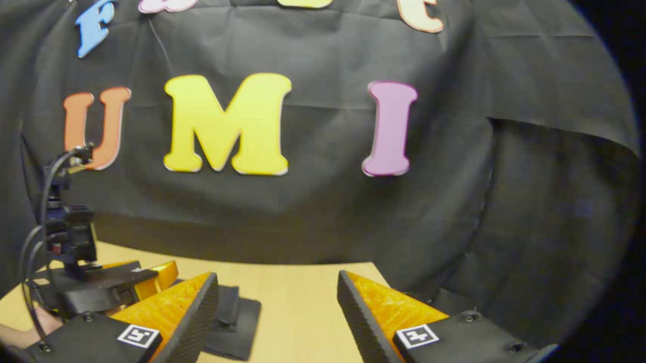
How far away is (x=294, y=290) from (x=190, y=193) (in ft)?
1.436

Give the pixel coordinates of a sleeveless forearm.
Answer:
[7,334]

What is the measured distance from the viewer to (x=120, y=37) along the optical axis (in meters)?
0.481

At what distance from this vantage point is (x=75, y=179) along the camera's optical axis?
53.4cm

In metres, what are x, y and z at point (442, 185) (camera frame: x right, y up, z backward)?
(0.398, -0.015, -0.730)

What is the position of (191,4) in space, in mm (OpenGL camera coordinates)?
(-408, 697, -515)

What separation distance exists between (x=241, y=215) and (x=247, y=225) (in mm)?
41

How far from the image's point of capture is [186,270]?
0.606m

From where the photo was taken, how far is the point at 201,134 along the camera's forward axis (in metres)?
0.597

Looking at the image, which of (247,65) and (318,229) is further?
(318,229)

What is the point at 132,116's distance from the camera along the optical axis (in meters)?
0.558

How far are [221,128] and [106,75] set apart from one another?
1.783 feet

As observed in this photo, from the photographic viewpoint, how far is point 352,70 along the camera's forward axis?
62.7 cm

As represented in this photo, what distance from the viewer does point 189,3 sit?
0.513 meters

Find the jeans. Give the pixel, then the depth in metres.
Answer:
(237,323), 0.435 metres

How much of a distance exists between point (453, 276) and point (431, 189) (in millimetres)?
429

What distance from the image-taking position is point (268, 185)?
0.650 meters
